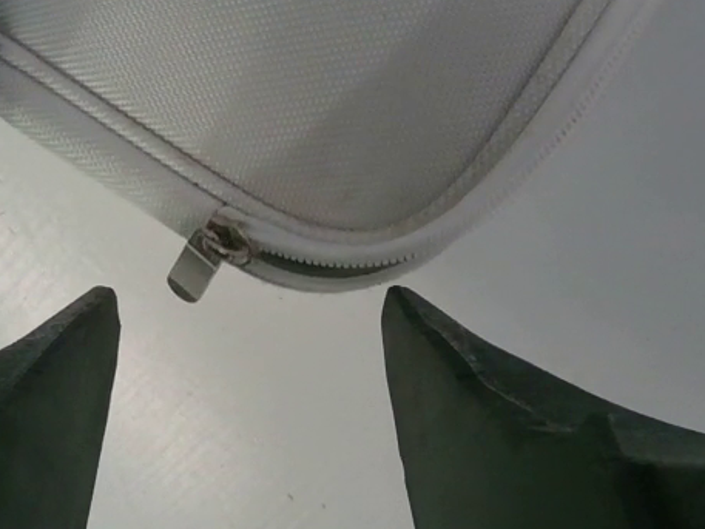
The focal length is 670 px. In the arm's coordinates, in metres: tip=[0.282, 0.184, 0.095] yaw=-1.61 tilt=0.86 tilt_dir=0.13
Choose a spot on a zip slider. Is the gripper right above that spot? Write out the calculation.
Zip slider: pixel (216, 245)
Spot straight below the gripper: (296, 260)
Error right in the picture ≈ -0.008 m
Error up in the picture ≈ 0.013 m
Picture right, in the arm's axes = (cos(yaw), sin(yaw)) = (cos(-1.61), sin(-1.61)) = (-0.039, -0.999)
Picture up, in the arm's axes = (-sin(yaw), cos(yaw)) = (0.999, -0.039)
Move = error right · picture right + error up · picture up = -0.008 · (-0.039, -0.999) + 0.013 · (0.999, -0.039) = (0.013, 0.007) m
Target = tip + move = (0.282, 0.184) + (0.013, 0.007) = (0.295, 0.191) m
Distance to move = √(0.013² + 0.007²) = 0.015 m
Lined up (within 0.02 m)? 0.015 < 0.02, so yes
